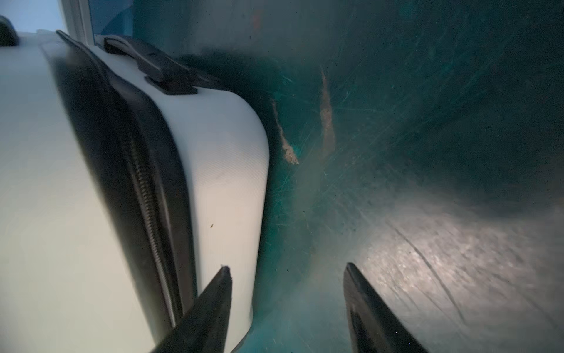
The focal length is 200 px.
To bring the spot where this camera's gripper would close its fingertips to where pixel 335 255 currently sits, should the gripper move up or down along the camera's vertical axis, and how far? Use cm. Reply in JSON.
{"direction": "down", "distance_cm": 2.1}

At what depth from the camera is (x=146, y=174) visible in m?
0.103

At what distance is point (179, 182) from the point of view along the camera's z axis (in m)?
0.110

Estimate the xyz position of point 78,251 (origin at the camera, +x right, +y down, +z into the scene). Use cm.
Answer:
(-9.7, 3.9, 9.4)

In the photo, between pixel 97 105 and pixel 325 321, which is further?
pixel 325 321

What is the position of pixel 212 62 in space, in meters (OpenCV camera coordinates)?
(-0.077, -0.104, 0.214)

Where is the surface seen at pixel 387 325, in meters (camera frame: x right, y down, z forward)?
(0.032, 0.046, 0.061)

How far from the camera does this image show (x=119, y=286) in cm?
10.7

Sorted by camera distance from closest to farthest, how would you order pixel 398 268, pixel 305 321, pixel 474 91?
pixel 474 91, pixel 398 268, pixel 305 321

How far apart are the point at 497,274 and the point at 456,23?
11.2 cm

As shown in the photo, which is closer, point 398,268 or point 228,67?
point 398,268

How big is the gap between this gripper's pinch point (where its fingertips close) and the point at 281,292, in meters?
0.169

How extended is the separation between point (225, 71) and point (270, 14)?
0.246ft

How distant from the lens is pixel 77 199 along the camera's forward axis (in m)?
0.090

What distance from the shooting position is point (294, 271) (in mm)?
208

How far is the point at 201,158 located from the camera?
4.62 inches

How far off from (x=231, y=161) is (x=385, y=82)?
0.334ft

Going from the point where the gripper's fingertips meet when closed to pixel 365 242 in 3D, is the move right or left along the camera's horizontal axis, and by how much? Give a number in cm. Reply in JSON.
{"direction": "right", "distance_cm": 6.0}

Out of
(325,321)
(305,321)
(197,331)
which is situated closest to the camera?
(197,331)

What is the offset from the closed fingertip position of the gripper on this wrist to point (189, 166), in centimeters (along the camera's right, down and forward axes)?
(-5.3, -4.9, 1.8)

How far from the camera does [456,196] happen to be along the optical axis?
0.329 ft

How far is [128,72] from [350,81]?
6.15 inches

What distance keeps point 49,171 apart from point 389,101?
166 mm

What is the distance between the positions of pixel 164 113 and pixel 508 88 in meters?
0.163

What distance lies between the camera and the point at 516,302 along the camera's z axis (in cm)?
9.5

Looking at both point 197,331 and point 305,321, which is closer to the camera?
point 197,331

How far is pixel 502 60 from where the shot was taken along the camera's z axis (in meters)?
0.079
